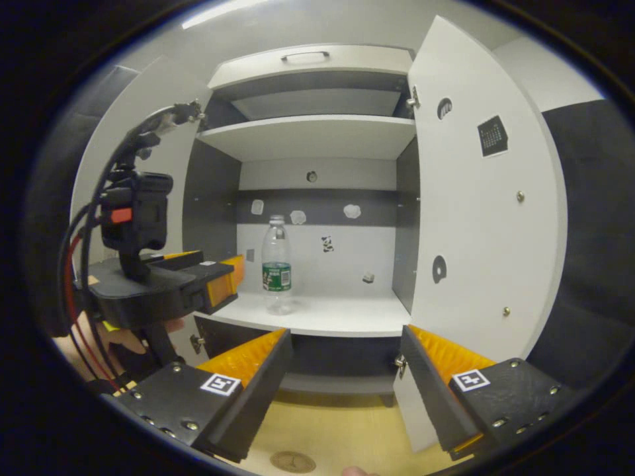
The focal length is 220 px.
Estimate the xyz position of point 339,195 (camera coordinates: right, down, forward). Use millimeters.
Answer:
(64, -144, 614)

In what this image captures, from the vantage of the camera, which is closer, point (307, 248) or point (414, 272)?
point (414, 272)

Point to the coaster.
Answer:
(292, 461)

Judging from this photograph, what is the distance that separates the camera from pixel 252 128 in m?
0.393

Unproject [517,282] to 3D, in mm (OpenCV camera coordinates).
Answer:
(146, 37, 99)

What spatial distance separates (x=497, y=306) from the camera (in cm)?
11.8

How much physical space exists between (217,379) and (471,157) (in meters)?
0.283

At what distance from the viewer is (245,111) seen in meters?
0.537

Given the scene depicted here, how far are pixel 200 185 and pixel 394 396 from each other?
0.735 m

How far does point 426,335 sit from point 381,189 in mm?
556

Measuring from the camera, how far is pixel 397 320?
0.367 m

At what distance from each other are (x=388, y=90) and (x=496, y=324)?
24.00 inches

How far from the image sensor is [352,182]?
60.9 cm

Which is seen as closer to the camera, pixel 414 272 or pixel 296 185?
pixel 414 272

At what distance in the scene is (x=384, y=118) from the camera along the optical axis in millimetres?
347

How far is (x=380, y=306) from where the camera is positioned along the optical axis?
17.83 inches

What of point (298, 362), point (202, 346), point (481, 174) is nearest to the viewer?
point (481, 174)

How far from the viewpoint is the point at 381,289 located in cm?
59.5
